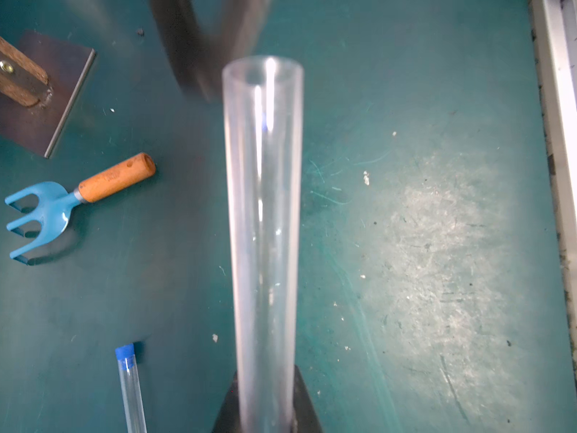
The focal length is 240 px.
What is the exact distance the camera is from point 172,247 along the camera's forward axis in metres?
0.229

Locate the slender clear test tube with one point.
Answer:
(264,224)

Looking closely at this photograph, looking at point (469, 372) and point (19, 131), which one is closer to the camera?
point (469, 372)

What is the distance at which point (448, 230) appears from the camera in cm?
20.3

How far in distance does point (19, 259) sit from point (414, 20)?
46.7cm

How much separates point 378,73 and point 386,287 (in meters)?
0.176

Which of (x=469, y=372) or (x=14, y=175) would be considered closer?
(x=469, y=372)

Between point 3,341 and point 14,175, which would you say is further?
point 14,175

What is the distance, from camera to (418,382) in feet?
0.605

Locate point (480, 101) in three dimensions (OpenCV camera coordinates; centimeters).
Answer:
(15.3, -8.6, 22.0)

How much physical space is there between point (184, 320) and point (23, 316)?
20.2 cm

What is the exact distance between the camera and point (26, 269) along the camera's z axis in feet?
0.809

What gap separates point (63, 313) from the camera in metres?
0.231

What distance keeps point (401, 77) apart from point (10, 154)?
17.97 inches

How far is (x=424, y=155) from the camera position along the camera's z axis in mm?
217

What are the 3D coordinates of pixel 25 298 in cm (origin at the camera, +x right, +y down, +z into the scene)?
(-30.0, 8.7, 24.0)

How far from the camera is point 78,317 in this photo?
228 millimetres

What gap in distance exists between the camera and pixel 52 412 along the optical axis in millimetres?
212
